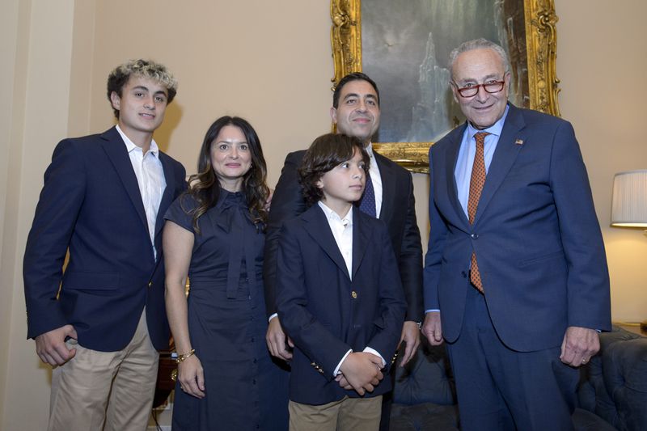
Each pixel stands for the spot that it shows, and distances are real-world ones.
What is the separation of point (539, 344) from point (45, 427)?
286cm

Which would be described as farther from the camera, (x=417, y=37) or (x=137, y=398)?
(x=417, y=37)

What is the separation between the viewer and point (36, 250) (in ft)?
5.99

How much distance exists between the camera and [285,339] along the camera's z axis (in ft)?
6.05

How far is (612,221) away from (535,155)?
1.78 meters

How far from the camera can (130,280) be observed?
1.97m

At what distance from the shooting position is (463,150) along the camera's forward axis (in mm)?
2010

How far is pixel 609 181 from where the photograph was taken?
3.33 metres

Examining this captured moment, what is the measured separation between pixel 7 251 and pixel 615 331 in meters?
3.27

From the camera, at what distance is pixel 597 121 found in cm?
334

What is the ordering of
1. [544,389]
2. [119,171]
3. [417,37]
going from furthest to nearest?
[417,37] > [119,171] > [544,389]

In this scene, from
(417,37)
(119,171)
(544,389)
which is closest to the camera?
(544,389)

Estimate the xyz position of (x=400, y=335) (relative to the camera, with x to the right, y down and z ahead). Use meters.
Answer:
(0.29, 0.45, 1.84)

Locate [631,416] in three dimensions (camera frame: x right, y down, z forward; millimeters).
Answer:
(1318, 859, 2076)

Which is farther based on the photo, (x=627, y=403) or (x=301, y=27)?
(x=301, y=27)

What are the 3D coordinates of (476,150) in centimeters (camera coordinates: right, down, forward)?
(60, -25, 190)

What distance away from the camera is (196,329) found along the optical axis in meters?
1.92

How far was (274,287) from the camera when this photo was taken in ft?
6.19

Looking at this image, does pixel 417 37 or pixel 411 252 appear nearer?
pixel 411 252

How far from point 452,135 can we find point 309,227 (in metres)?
0.77

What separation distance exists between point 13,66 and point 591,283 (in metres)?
3.08

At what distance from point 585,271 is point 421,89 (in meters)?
1.96

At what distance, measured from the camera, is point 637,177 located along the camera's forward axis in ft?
9.66
